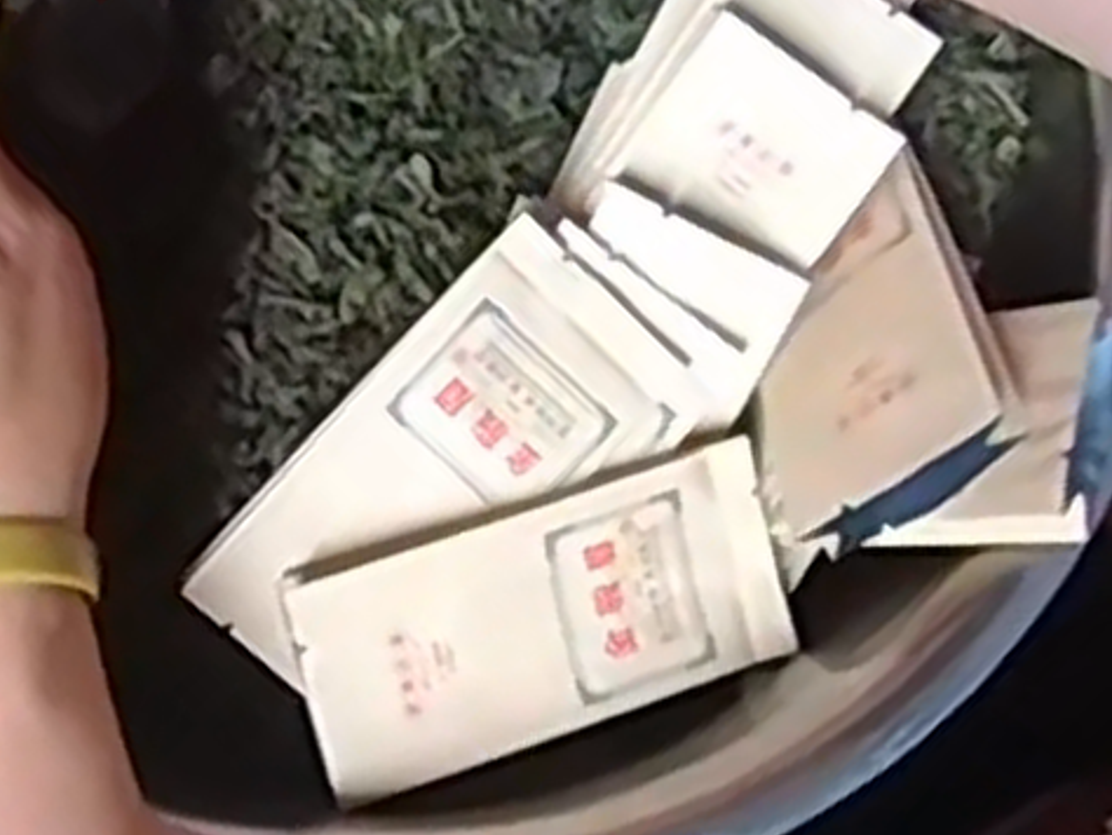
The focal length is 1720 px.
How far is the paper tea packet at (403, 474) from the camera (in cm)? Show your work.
Endpoints: (619, 304), (262, 664)
Physical span: about 11.2 cm
Span in pixels = sqrt((619 - 262)^2 + (664 - 304)^2) = 507 px
Depth = focal length * physical span / span in pixels = 1720 * 11.2 / 507 = 38.0 cm
